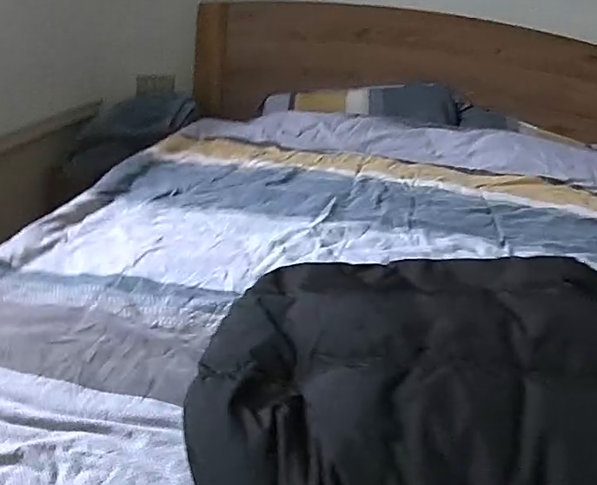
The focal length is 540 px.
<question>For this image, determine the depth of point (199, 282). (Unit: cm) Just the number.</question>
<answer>78.7</answer>
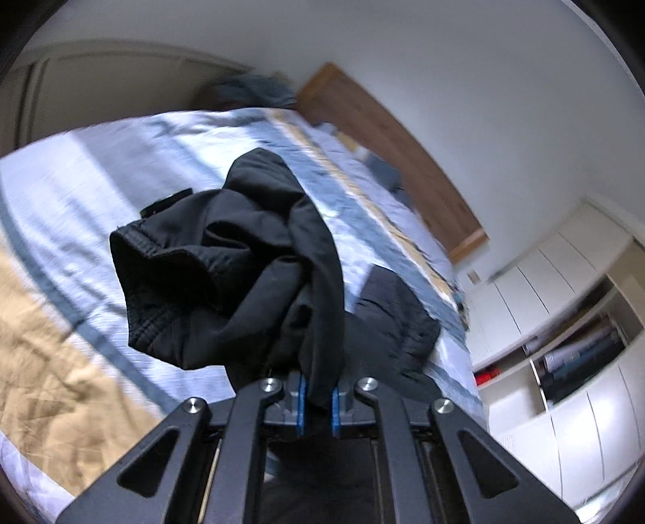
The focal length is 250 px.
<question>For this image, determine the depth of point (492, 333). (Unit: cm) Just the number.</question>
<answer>165.9</answer>
